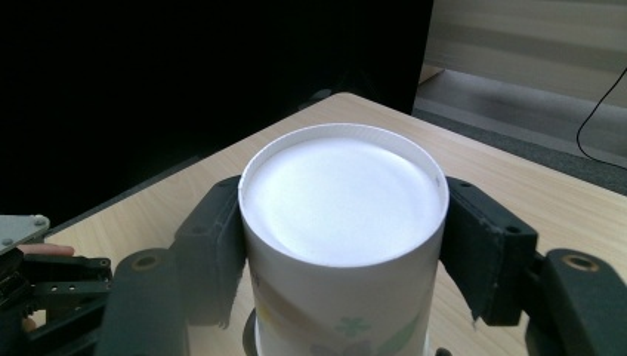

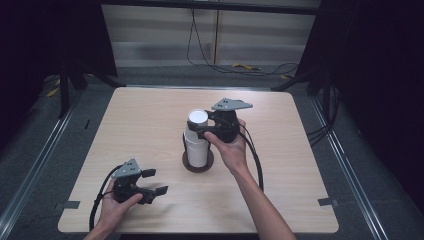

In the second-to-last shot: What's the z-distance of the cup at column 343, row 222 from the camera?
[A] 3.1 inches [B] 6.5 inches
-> A
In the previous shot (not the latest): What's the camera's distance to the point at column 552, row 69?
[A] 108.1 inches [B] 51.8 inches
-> B
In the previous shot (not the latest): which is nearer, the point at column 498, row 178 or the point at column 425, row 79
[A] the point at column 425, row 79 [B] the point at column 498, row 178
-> B
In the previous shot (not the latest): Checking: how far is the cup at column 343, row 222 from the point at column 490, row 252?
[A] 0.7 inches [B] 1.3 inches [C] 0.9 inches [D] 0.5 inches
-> B
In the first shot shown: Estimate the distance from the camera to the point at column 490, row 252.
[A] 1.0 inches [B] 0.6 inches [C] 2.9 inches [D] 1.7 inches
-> C
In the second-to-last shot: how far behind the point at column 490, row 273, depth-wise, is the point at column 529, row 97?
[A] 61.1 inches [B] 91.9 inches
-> A
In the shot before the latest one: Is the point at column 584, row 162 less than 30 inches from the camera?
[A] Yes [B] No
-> B
